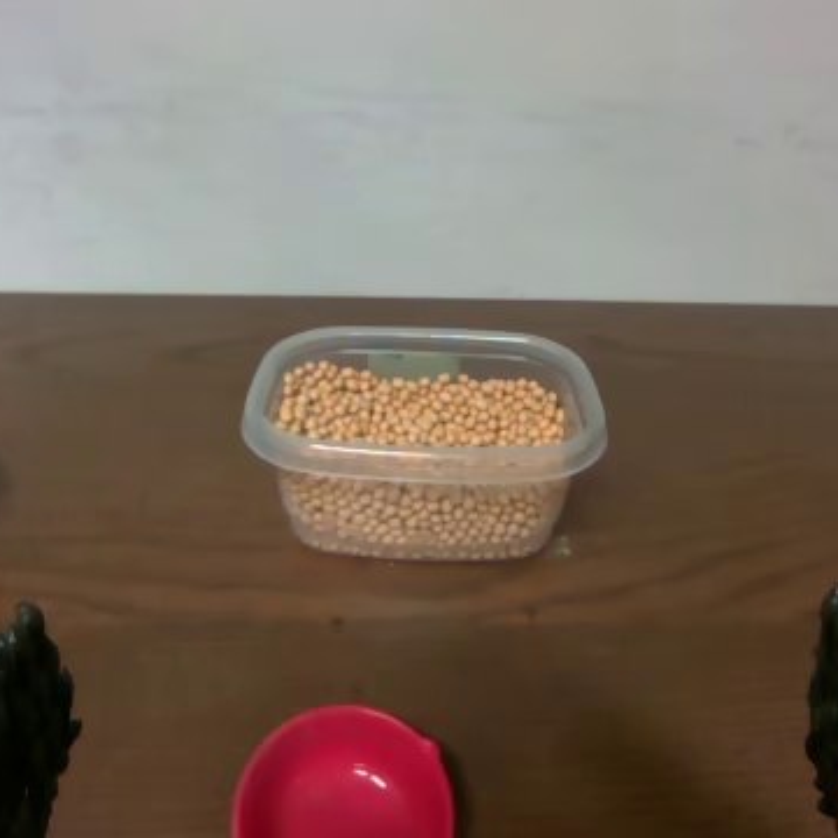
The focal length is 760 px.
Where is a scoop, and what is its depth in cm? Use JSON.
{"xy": [345, 776], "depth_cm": 23.8}
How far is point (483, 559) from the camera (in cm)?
35.4
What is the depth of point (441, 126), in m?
0.551
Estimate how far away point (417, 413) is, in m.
0.372
